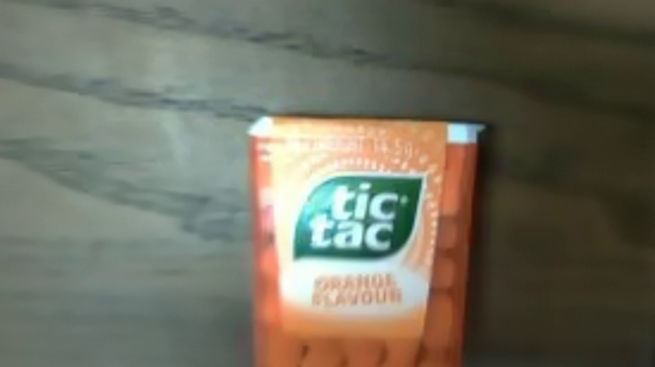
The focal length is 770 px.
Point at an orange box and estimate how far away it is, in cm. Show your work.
Position in the image: (363, 182)
Endpoints: (256, 290), (465, 296)
Size in the image = √((465 - 256)² + (296 - 290)²) = 209 px
Physical size ≈ 3.7 cm
Depth = focal length × physical size / size in the image = 770 × 3.7 / 209 = 13.6 cm
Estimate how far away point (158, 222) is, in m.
0.15
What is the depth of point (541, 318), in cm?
15.1
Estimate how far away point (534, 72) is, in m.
0.14
